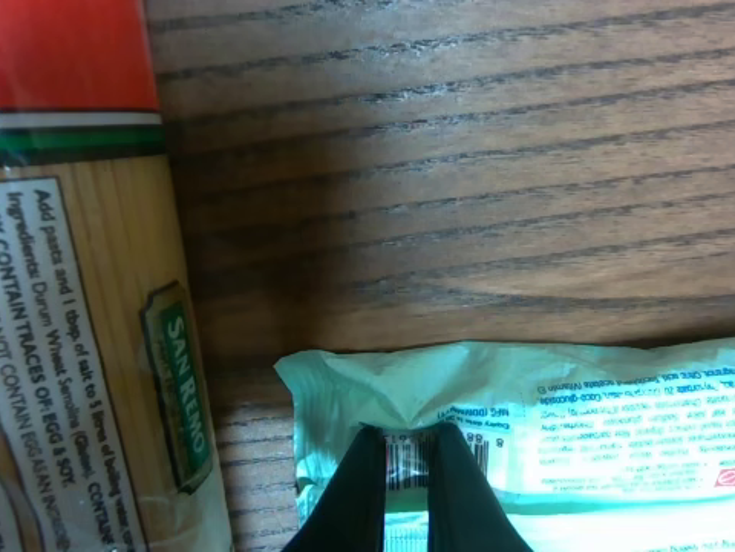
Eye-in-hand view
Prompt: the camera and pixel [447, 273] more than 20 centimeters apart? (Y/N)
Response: N

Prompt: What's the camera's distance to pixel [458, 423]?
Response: 9.3 centimeters

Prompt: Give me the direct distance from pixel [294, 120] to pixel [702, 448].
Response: 9.9 centimeters

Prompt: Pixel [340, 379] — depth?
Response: 9.6 centimeters

